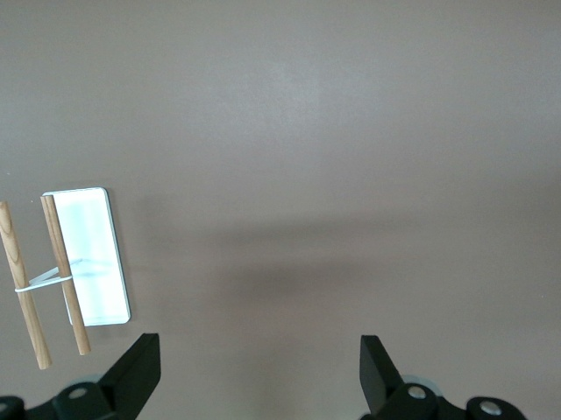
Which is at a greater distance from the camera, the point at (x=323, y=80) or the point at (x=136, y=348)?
point at (x=323, y=80)
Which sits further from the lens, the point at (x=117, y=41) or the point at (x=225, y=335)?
point at (x=225, y=335)
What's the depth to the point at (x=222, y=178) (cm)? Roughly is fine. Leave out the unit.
54
